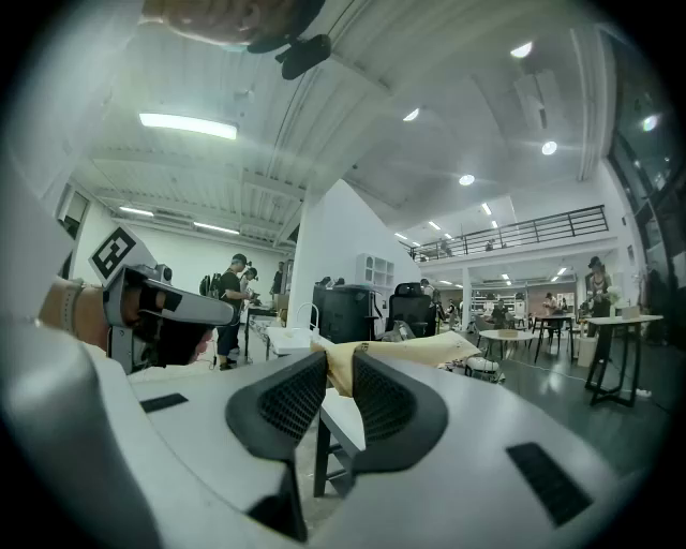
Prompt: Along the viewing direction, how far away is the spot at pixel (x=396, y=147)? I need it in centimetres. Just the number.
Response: 437.9

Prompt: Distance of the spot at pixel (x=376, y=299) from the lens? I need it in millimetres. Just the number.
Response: 2005

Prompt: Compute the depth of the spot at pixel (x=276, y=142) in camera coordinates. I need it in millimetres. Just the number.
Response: 1631

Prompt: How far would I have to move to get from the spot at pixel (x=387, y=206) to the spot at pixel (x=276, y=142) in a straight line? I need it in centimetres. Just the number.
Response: 697.9

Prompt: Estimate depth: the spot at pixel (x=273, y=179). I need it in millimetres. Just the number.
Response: 2336

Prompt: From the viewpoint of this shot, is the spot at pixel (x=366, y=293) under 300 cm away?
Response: yes

